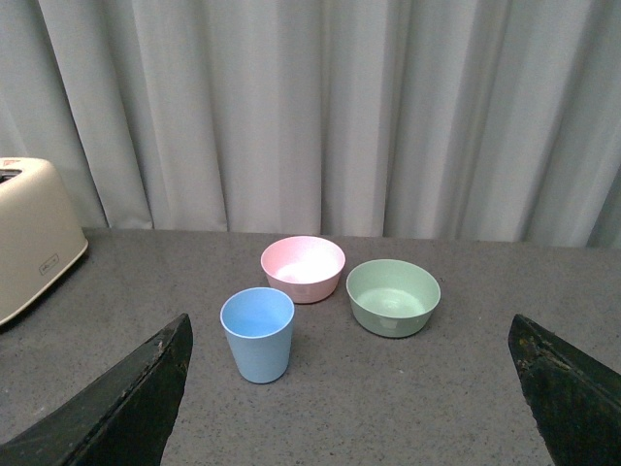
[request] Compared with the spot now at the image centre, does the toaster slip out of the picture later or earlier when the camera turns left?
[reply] Later
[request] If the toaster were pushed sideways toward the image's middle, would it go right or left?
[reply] Right
